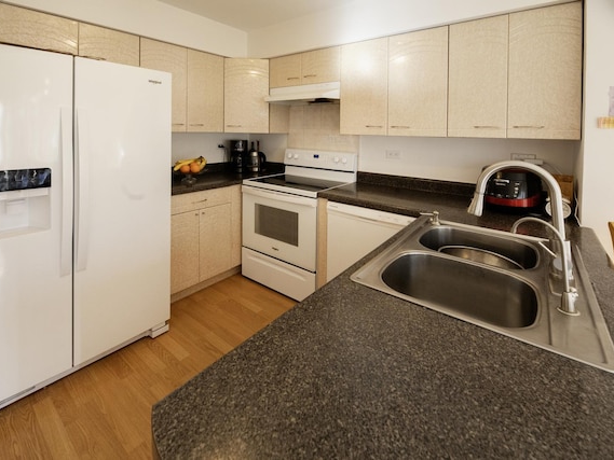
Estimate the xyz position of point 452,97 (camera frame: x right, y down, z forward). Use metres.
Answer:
(0.93, -0.85, 2.19)

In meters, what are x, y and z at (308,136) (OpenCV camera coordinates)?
(0.01, -0.92, 3.33)

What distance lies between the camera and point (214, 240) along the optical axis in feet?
9.61

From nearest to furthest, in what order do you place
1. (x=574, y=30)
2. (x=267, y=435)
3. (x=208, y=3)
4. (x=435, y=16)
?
1. (x=267, y=435)
2. (x=574, y=30)
3. (x=435, y=16)
4. (x=208, y=3)

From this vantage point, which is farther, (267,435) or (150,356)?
(150,356)

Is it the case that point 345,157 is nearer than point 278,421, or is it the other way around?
point 278,421

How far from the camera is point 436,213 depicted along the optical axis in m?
1.67

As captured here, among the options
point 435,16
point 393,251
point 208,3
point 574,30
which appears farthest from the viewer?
point 208,3

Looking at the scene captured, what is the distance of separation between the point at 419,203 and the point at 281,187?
1.09 metres

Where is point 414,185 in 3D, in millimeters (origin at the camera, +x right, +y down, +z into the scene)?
(865, -355, 2747)

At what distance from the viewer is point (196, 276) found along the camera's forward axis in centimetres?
284

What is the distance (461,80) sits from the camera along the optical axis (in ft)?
7.03

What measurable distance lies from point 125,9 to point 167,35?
0.32m

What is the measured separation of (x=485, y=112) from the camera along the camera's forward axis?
6.85 ft

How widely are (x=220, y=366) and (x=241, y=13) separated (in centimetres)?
304

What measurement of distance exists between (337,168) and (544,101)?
159 centimetres

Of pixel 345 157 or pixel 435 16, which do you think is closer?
pixel 435 16

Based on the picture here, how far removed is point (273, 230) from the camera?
2.91 metres

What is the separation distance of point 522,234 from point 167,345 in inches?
83.9

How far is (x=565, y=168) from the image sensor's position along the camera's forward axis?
2.16 m

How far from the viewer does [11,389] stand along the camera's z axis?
162 cm

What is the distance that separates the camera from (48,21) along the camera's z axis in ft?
6.79

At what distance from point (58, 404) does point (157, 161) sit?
1.39m
